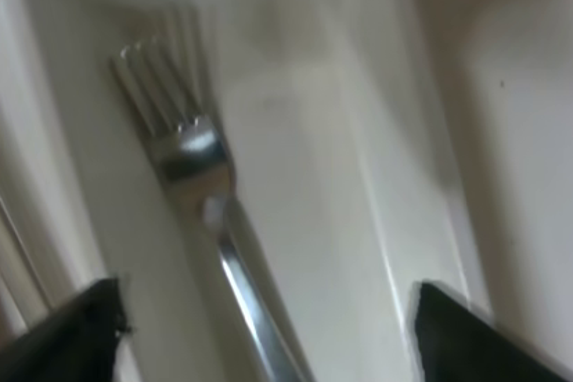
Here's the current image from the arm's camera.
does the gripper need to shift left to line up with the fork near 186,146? Yes
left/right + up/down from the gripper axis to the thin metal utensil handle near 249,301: Shift 0.5cm left and 5.9cm down.
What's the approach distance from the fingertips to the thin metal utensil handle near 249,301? Roughly 6.1cm ahead of the tips.
